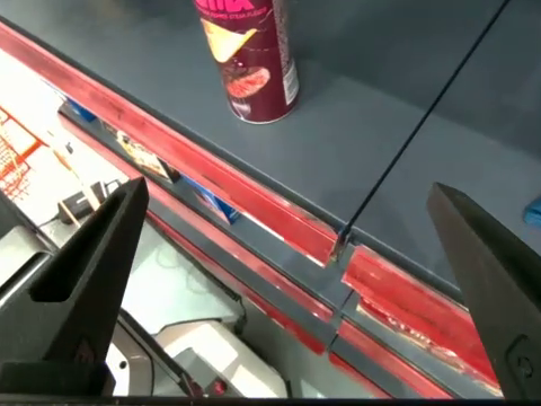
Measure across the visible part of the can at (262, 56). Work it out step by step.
Real size ≈ 5.5 cm
Opposite edges: (217, 63), (289, 52)
Size in the image = √((289 − 217)² + (63 − 52)²) = 73 px
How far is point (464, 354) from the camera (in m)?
0.253
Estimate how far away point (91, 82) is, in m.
0.390
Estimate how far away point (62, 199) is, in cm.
143.0
